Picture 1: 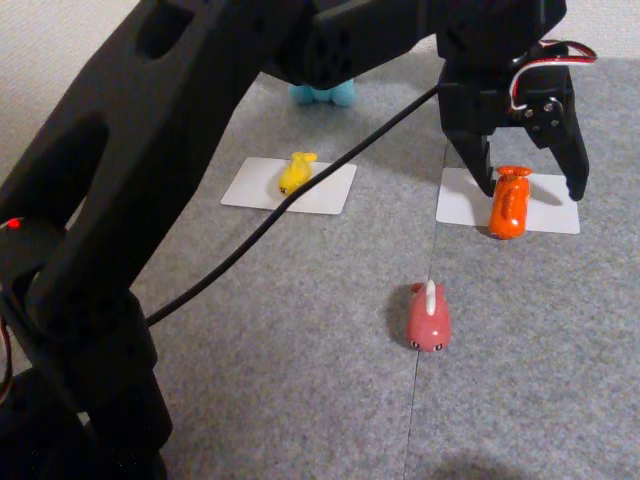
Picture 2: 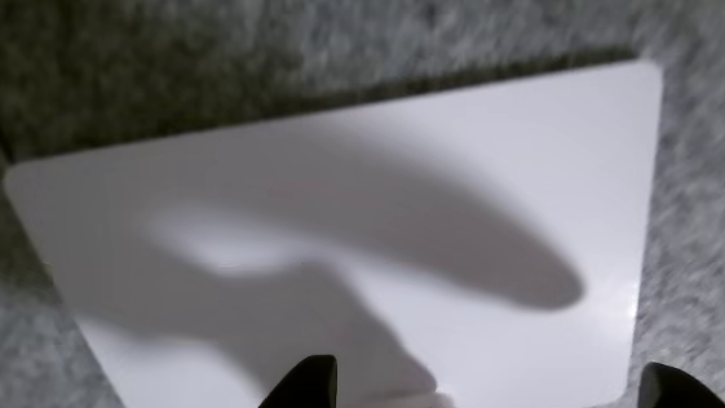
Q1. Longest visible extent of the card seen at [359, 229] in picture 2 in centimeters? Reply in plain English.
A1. Judging from the image, the card seen at [359, 229] in picture 2 is about 18.5 cm long.

